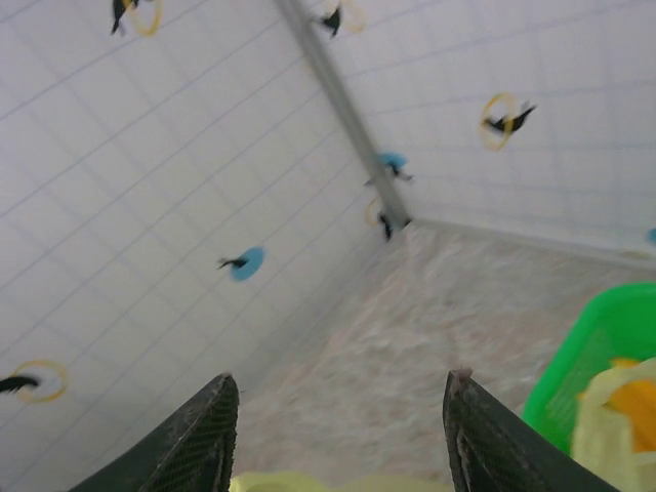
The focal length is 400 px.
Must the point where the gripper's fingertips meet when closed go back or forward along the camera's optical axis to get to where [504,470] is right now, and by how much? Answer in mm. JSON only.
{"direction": "back", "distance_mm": 30}

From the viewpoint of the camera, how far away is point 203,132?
2.367ft

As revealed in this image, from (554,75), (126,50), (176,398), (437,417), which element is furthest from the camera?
(176,398)

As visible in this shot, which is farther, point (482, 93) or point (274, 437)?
point (274, 437)

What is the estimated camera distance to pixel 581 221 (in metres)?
0.670

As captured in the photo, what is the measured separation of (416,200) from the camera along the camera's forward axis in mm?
960

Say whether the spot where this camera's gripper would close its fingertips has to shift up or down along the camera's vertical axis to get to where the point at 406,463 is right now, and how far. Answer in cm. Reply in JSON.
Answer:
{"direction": "down", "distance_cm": 27.0}

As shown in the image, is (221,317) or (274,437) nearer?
(274,437)

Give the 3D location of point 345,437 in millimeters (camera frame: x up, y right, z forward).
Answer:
(-304, 22, 637)

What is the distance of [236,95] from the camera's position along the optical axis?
742 millimetres

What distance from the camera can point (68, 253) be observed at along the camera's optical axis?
0.633 meters

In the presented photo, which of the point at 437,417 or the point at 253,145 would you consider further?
the point at 253,145

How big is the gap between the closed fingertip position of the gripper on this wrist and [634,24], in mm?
552

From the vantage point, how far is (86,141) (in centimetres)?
62.0

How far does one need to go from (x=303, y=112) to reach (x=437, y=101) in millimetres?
276

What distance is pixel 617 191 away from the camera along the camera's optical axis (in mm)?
586

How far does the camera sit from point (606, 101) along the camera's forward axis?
20.13 inches

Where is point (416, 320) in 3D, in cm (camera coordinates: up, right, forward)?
(-13.7, 15.7, 74.5)

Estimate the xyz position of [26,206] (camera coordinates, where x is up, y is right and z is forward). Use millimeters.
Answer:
(60, -456, 591)

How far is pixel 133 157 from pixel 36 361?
0.362 metres

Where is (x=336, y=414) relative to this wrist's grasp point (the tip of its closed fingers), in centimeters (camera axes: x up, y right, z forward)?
(-25.0, 0.6, 58.2)

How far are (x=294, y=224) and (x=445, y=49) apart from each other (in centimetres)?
44.3

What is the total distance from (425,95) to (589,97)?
267mm

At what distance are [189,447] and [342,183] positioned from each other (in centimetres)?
87.7

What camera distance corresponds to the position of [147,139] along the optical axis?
670mm

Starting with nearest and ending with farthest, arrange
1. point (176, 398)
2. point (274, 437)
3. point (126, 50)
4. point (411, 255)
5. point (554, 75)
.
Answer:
point (554, 75) → point (126, 50) → point (274, 437) → point (176, 398) → point (411, 255)

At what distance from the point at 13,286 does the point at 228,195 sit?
1.201ft
